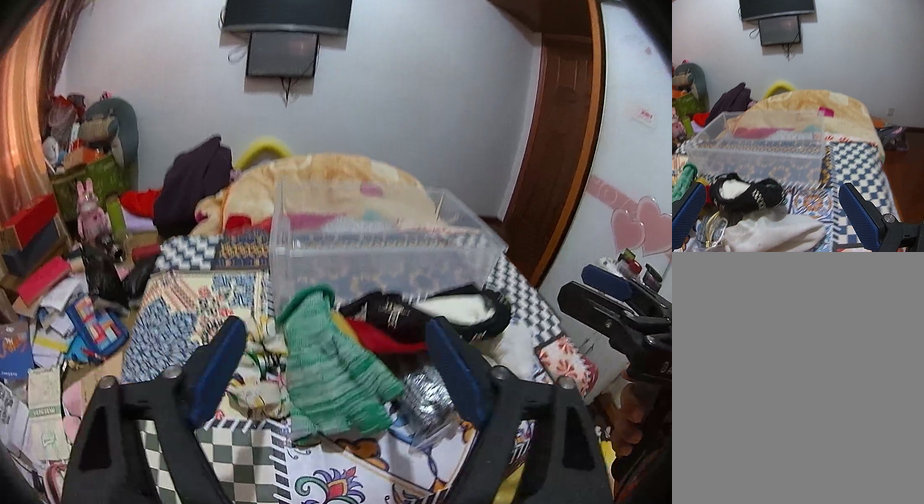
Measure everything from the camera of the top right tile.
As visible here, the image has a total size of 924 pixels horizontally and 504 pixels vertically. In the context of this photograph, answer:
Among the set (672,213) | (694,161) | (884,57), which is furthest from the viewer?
(884,57)

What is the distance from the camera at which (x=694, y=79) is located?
1489mm

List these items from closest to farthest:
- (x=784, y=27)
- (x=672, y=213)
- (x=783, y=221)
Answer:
(x=672, y=213) → (x=783, y=221) → (x=784, y=27)

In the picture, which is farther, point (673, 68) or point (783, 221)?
point (673, 68)

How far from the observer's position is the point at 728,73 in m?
1.612

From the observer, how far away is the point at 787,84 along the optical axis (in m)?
1.642

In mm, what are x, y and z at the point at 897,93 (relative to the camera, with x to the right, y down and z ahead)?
(1190, -402, 1579)

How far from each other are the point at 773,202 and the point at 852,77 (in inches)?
64.75

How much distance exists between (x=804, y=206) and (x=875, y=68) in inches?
66.69

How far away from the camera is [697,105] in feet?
5.153

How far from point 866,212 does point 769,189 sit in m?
0.124

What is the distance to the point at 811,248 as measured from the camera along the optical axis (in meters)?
0.161

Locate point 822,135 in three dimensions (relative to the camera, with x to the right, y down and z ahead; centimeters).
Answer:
(4.2, 1.5, 26.5)

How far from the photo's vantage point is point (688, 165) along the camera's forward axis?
217mm

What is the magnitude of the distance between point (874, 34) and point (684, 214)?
1.856m

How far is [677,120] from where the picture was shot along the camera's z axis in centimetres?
94.2

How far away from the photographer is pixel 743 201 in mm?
149

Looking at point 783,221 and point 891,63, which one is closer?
point 783,221

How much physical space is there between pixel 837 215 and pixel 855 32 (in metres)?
1.670

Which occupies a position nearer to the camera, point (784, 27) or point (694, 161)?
point (694, 161)

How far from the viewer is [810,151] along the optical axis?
34.6cm

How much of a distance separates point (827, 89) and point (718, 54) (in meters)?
1.275

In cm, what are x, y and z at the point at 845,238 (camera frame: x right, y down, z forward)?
(7.2, 14.8, 17.0)
